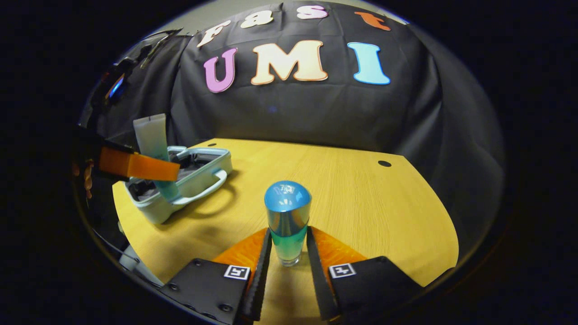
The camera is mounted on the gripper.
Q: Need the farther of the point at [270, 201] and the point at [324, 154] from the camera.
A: The point at [324, 154]
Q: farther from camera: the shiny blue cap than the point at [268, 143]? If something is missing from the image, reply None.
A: No
